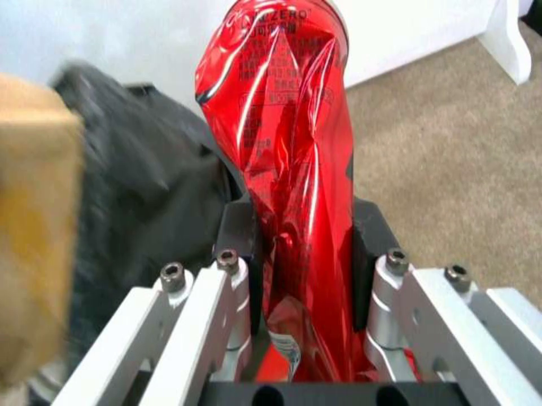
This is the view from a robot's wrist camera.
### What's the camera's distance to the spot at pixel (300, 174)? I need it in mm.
~91mm.

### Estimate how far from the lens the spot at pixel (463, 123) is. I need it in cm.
~65.0cm.

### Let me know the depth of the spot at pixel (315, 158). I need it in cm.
~8.9cm.

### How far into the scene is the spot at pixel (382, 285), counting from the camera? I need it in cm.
~8.2cm.

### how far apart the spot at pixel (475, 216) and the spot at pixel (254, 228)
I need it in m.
~0.636m.

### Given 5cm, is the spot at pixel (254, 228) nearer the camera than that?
No.

